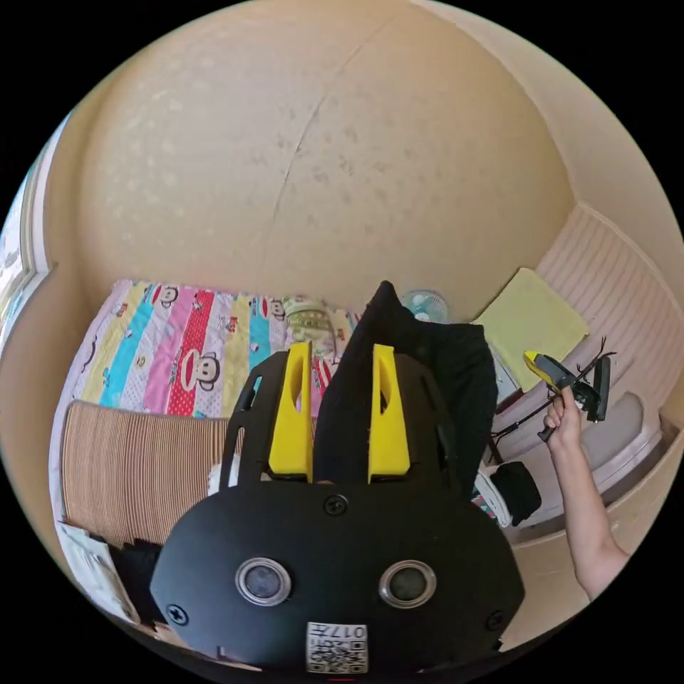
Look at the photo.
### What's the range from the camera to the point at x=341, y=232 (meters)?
Roughly 1.067 meters from the viewpoint.

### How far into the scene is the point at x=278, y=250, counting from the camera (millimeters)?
Somewhere near 1032 millimeters.

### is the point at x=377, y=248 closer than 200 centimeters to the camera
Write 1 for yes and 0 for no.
1

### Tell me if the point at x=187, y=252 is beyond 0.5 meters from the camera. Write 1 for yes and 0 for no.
1

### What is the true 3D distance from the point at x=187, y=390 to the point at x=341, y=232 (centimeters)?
It's about 113.3 centimeters.

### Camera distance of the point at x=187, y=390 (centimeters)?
Approximately 64.9 centimeters.

